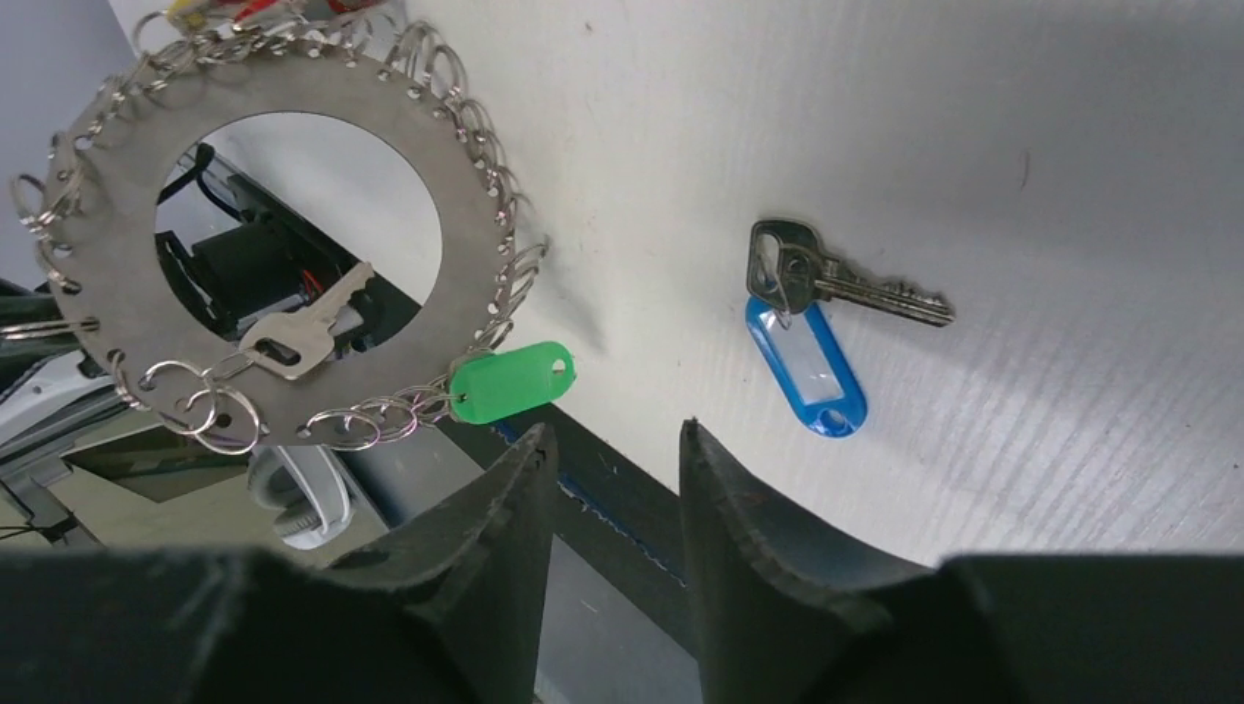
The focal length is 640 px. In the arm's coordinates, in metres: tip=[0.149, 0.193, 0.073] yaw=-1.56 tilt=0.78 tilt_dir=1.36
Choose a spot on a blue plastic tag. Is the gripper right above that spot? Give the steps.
Blue plastic tag: pixel (801, 351)
Spot straight below the gripper: (749, 331)
Gap right in the image ≈ 0.015 m
Gap up in the image ≈ 0.000 m
Image right, in the arm's axes = (cos(yaw), sin(yaw)) = (cos(-1.56), sin(-1.56)) = (0.011, -1.000)
Image up, in the arm's axes = (-sin(yaw), cos(yaw)) = (1.000, 0.011)
Move = gap right × image right + gap up × image up = 0.015 × (0.011, -1.000) + 0.000 × (1.000, 0.011) = (0.000, -0.015) m
Goal = tip + move = (0.149, 0.193) + (0.000, -0.015) = (0.149, 0.178) m
Distance to move = √(0.000² + (-0.015)²) = 0.015 m
Lined up (within 0.02 m)? 0.015 < 0.02, so yes
